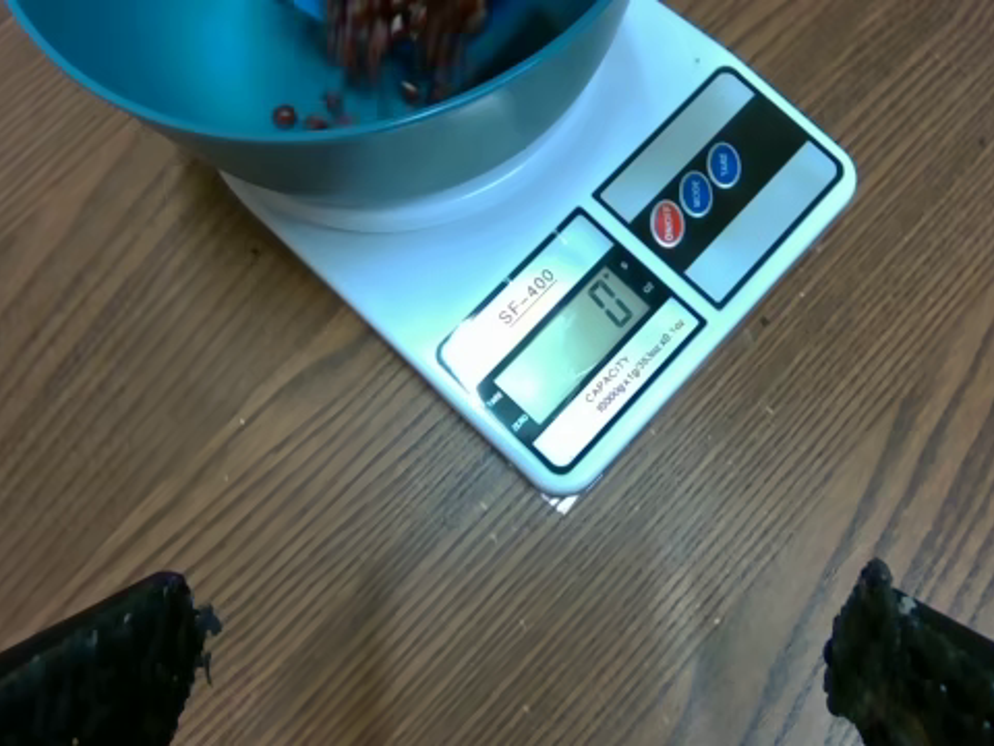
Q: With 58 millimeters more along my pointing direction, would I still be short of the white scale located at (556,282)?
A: Yes.
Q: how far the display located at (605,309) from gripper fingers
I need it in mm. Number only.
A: 131
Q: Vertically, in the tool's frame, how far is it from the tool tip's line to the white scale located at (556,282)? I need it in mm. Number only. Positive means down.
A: -4
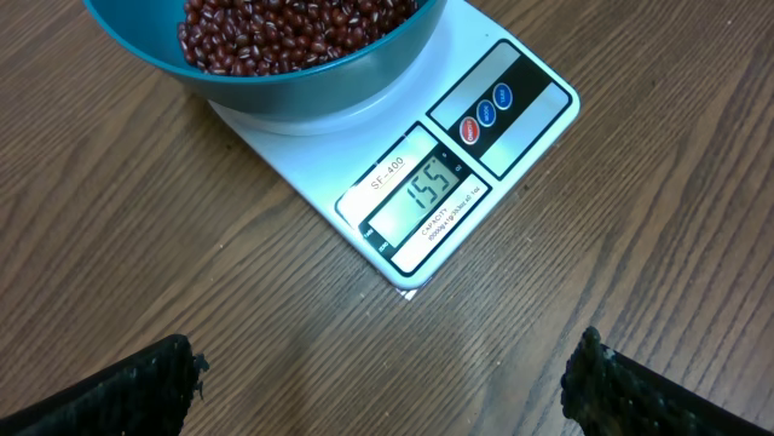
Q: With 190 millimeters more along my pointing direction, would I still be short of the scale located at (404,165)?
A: No.
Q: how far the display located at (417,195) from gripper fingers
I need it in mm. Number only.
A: 127
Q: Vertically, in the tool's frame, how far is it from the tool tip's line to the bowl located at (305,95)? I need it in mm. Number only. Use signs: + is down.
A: -48
